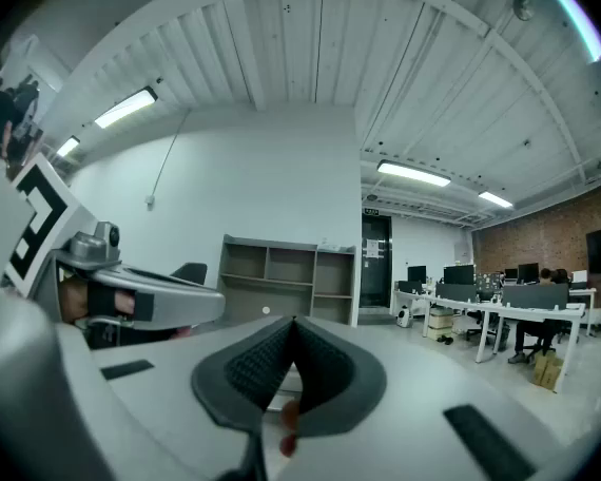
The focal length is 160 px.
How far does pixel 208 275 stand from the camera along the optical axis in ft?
3.521

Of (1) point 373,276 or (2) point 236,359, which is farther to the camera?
(1) point 373,276

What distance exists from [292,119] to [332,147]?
515mm

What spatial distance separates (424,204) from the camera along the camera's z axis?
3278mm

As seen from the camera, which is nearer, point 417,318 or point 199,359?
point 199,359

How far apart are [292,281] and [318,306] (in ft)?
0.846

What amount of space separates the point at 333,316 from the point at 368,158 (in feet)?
7.016

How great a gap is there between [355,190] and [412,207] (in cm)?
343.3

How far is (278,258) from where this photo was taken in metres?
1.102

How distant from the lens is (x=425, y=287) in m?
2.579

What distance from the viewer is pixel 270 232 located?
3.722ft

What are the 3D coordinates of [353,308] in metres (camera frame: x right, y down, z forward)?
(0.339, 0.432, 0.940)

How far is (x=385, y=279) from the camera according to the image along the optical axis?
3.685 metres

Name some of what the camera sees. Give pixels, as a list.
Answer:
- hutch (289,280)

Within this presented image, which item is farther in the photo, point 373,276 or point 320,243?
point 373,276

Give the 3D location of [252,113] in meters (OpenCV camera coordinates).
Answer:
(-0.498, -1.333, 1.366)

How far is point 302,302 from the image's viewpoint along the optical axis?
3.455 ft

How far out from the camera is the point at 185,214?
1.158 meters
